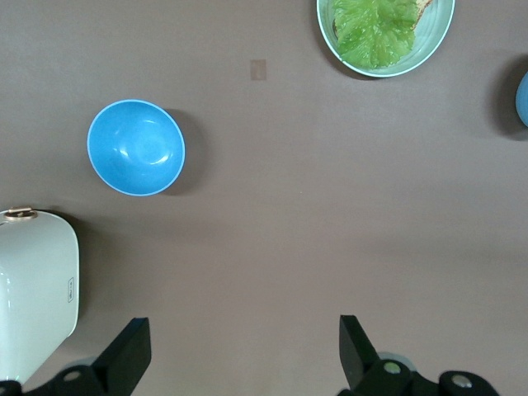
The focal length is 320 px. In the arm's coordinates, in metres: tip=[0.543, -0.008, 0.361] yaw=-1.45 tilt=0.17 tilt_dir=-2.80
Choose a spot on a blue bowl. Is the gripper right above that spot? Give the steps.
Blue bowl: at (136, 146)
Going straight down, the gripper lands at: (251, 183)
Error right in the picture ≈ -0.175 m
Error up in the picture ≈ 0.065 m
Picture right, in the arm's axes = (cos(yaw), sin(yaw)) = (cos(-1.45), sin(-1.45)) = (0.121, -0.993)
Picture up, in the arm's axes = (-sin(yaw), cos(yaw)) = (0.993, 0.121)
Move = error right × picture right + error up × picture up = -0.175 × (0.121, -0.993) + 0.065 × (0.993, 0.121) = (0.043, 0.182) m
Target = tip + move = (0.543, -0.008) + (0.043, 0.182) = (0.586, 0.174) m
Length of the move = √(0.043² + 0.182²) = 0.187 m
Lined up (within 0.02 m)? 0.187 ≥ 0.02, so no
